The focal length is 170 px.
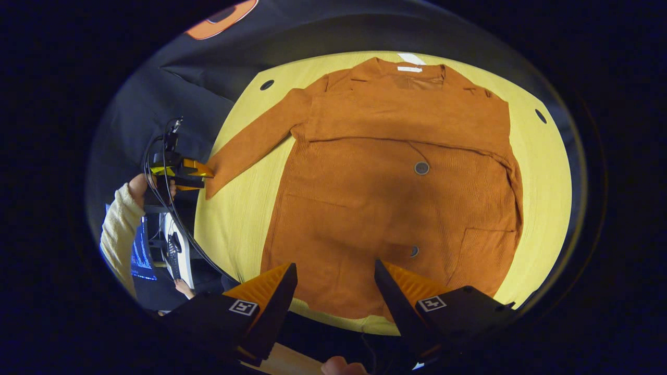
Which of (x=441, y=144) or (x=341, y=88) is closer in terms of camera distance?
(x=441, y=144)

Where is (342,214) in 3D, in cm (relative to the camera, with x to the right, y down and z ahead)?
(1.2, 3.9, 24.5)

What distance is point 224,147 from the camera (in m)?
0.39

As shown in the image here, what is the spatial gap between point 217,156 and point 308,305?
48.6 cm

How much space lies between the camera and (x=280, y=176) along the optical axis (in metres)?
0.30

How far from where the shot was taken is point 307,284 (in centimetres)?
23.9

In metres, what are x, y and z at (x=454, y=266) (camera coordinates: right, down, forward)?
(0.169, 0.120, 0.168)

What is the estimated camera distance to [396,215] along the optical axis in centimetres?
21.5

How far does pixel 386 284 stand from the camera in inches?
4.10

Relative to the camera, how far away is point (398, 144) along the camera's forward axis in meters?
0.23

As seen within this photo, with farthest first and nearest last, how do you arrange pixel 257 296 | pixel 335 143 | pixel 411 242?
pixel 335 143 > pixel 411 242 > pixel 257 296

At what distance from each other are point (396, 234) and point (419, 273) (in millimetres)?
78

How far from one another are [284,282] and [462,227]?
23.1 centimetres

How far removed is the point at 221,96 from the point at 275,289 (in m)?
0.86

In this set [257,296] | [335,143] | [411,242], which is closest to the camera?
[257,296]

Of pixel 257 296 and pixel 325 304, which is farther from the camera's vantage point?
pixel 325 304

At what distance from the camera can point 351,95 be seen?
0.27 meters

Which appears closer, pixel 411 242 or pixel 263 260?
pixel 411 242

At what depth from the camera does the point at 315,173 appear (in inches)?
10.82

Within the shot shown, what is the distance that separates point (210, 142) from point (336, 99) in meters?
0.74

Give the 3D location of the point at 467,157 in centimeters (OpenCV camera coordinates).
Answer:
(20.7, -6.0, 19.6)

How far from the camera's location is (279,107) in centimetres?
33.3

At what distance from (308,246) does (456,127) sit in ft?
1.06
